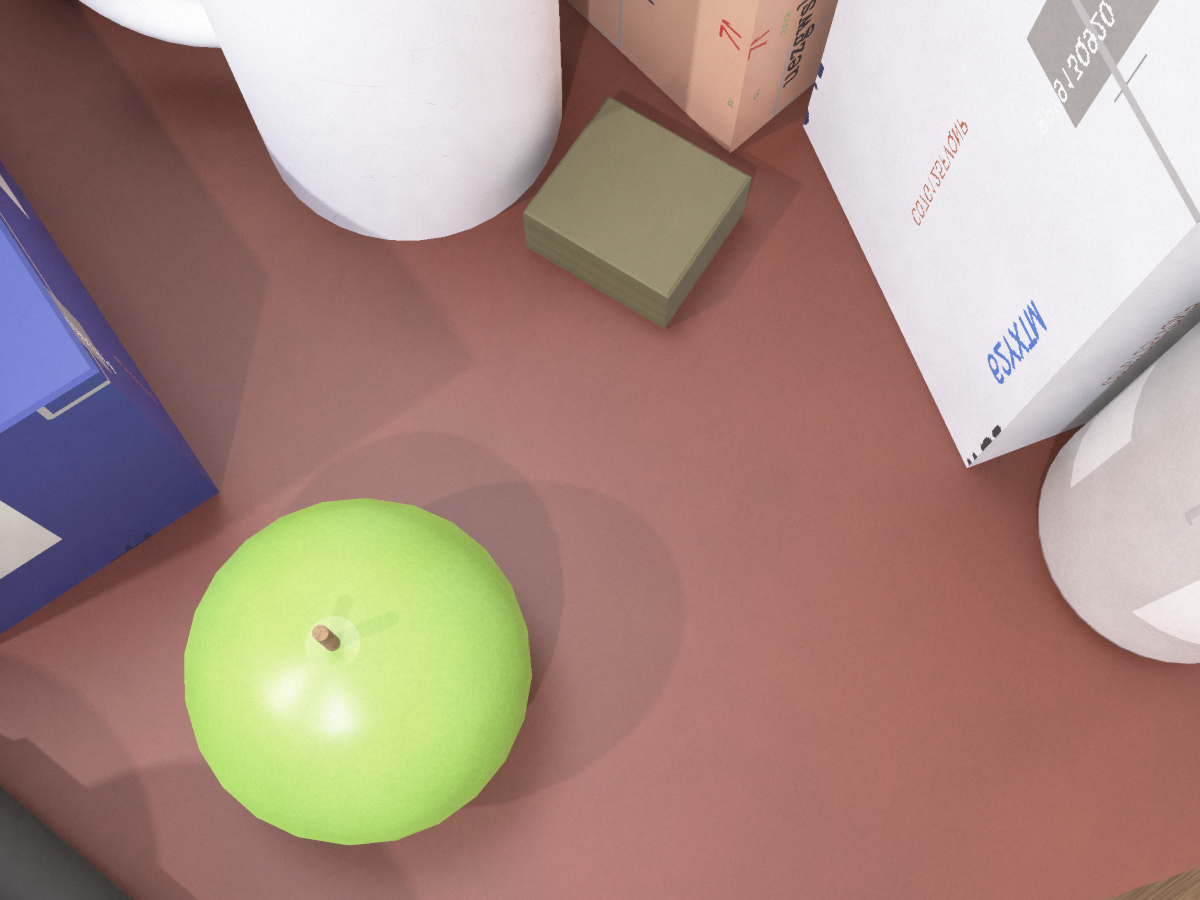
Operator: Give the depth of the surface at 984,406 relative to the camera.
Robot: about 25.8 centimeters
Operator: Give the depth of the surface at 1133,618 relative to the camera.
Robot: about 24.8 centimeters
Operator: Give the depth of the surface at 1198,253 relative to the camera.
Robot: about 18.7 centimeters
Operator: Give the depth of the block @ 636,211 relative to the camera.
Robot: about 27.7 centimeters
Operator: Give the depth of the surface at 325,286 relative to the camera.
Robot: about 29.0 centimeters
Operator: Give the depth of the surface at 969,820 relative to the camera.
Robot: about 25.8 centimeters
